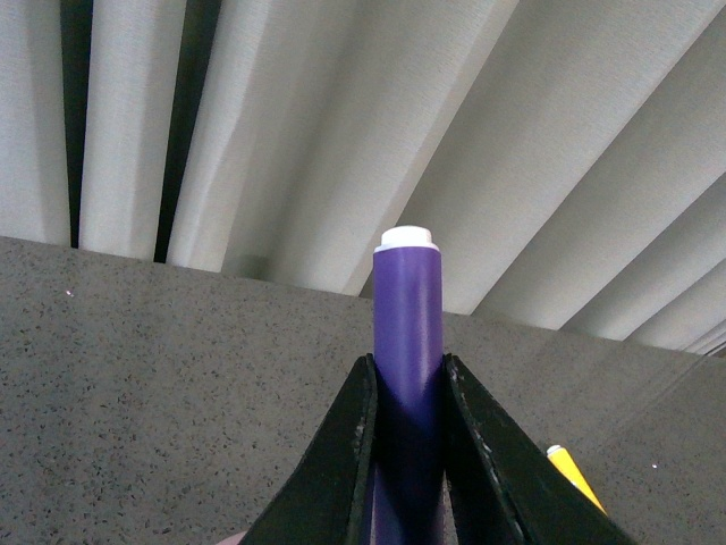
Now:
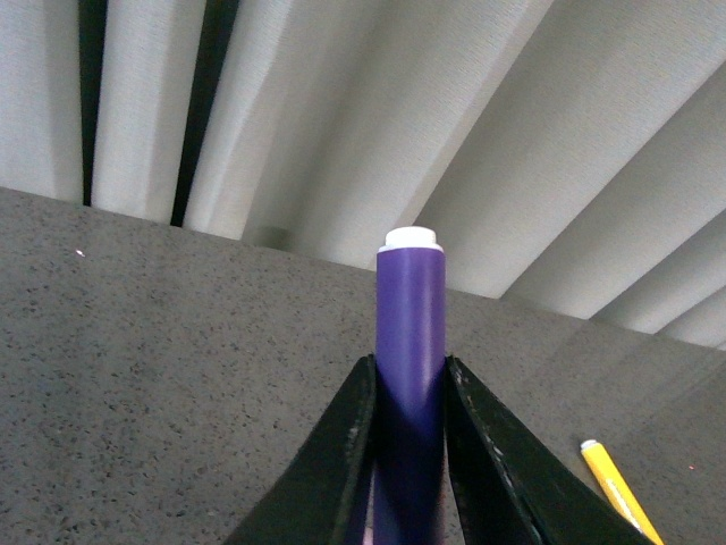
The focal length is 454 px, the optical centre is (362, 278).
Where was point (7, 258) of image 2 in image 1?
[1, 302]
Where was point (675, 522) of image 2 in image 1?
[637, 519]
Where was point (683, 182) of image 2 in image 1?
[631, 200]
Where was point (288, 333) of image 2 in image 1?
[266, 358]
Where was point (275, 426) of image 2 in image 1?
[253, 446]
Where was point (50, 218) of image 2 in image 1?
[40, 261]
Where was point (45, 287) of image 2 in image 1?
[37, 327]
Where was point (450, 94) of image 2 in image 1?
[406, 134]
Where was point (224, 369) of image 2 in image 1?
[205, 395]
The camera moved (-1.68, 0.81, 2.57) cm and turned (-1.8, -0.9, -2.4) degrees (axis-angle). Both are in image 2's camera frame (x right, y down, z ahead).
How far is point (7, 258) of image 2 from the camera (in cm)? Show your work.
Match in image 1: (1, 302)
Lens distortion: small
Corrected for the turn = (1, 302) rotated by (1.8, 0.9, 2.4) degrees = (12, 273)
Shift in y = 273 - 258 = 15 px
Pixels from centre = 273 - 278 = -5 px
Depth = (focal length * move down - pixels from centre * move ahead) / shift = (454 * 0.81 - (-5) * 2.57) / 15 = (367.74 - (-12.85)) / 15 = 380.59 / 15 = 25.4 cm
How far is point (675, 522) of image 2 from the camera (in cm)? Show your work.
Match in image 1: (637, 519)
Lens distortion: small
Corrected for the turn = (637, 519) rotated by (1.8, 0.9, 2.4) degrees = (632, 514)
Shift in x = 632 - 675 = -43 px
Pixels from centre = 632 - 362 = 270 px
Depth = (focal length * move right - pixels from centre * move ahead) / shift = (454 * (-1.68) - 270 * 2.57) / (-43) = (-762.72 - 693.9) / (-43) = -1456.62 / (-43) = 33.9 cm
